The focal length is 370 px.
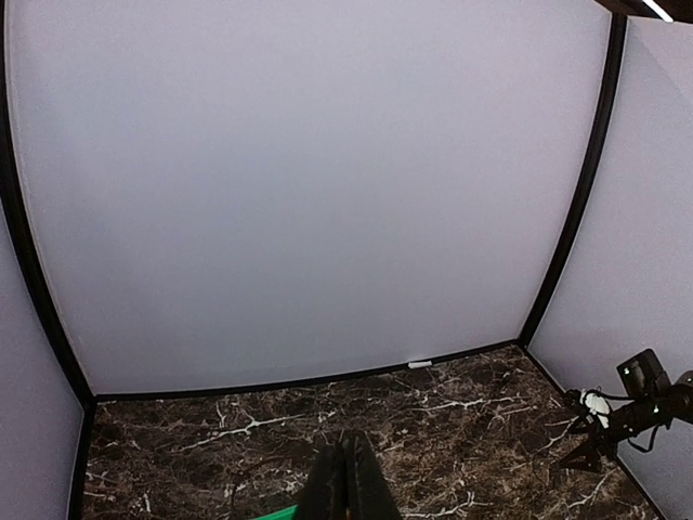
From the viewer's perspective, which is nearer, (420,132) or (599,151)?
(420,132)

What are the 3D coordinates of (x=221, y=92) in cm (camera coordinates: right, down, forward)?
(-17.3, -25.2, 49.8)

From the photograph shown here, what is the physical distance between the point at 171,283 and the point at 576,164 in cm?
94.3

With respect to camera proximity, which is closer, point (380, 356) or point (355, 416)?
point (355, 416)

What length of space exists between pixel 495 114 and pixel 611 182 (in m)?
0.38

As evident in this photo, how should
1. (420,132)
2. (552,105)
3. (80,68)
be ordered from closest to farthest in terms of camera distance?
(80,68) < (420,132) < (552,105)

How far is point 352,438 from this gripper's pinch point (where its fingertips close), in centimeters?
67.1

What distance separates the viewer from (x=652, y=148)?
23.20 inches

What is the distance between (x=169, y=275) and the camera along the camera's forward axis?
621mm

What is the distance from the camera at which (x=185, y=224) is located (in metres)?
0.59

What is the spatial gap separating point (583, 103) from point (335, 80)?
0.60 m

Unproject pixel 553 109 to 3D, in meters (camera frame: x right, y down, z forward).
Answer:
(0.472, -0.330, 0.671)

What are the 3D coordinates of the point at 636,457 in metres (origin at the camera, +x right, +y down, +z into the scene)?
(0.730, 0.479, 0.613)

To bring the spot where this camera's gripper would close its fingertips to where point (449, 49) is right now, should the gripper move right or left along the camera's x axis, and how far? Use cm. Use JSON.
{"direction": "right", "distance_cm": 19.2}

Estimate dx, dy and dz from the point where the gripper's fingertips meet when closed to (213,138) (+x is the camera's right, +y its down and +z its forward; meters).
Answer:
(-0.193, -0.244, 0.438)

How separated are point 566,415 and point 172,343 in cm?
93.0

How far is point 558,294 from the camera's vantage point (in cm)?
91.6

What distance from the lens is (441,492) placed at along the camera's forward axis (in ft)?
1.92

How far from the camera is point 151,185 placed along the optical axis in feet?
1.76

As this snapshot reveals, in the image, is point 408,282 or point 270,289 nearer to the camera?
point 270,289

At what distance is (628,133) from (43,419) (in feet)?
4.45

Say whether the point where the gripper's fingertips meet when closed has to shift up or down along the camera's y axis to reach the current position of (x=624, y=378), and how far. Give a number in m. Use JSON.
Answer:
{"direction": "down", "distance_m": 0.138}

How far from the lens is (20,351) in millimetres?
458

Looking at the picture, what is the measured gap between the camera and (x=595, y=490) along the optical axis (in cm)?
55.4

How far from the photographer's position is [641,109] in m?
0.60

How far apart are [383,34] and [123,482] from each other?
900mm

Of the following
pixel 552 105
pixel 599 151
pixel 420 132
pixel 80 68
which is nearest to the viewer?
pixel 80 68
